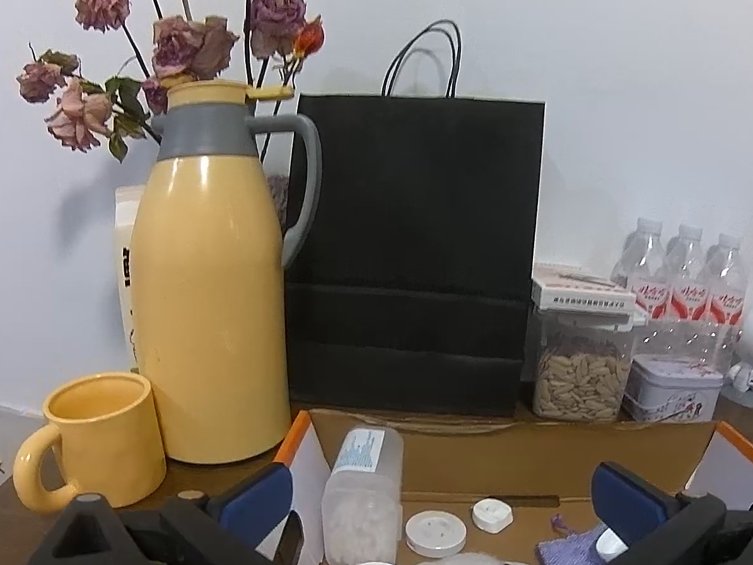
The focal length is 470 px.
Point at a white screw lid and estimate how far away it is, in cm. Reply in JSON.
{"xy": [493, 513], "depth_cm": 31.7}
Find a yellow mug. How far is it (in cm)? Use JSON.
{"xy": [104, 422], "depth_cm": 26.3}
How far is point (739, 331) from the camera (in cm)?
55.7
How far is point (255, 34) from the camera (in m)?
0.327
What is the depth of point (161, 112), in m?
0.336
